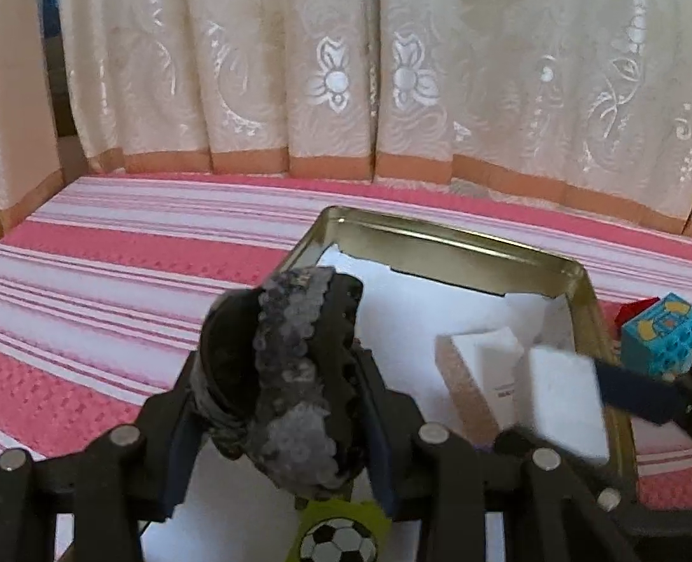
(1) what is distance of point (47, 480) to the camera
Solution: about 2.2 inches
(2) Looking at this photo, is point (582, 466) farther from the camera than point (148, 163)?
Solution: no
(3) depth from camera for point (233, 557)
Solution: about 4.9 inches
